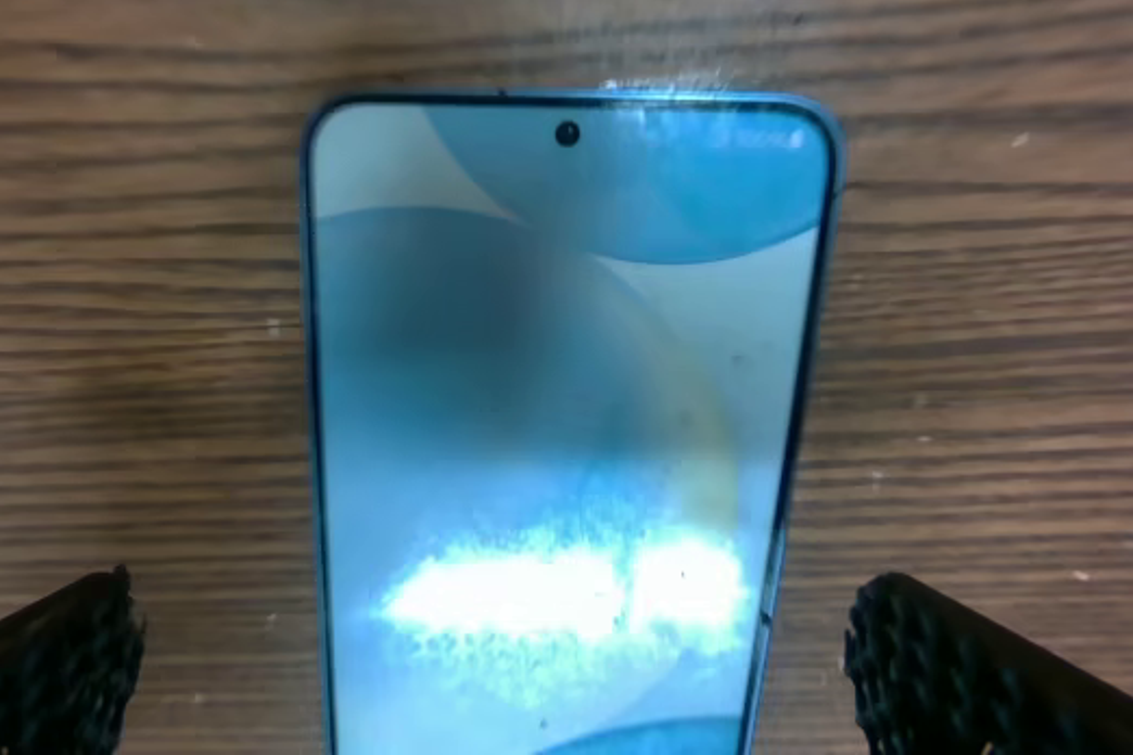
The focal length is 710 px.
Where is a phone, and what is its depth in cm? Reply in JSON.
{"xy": [567, 241], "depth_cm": 10.5}
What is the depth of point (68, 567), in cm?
13.0
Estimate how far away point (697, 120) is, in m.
0.101
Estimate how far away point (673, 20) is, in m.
0.100
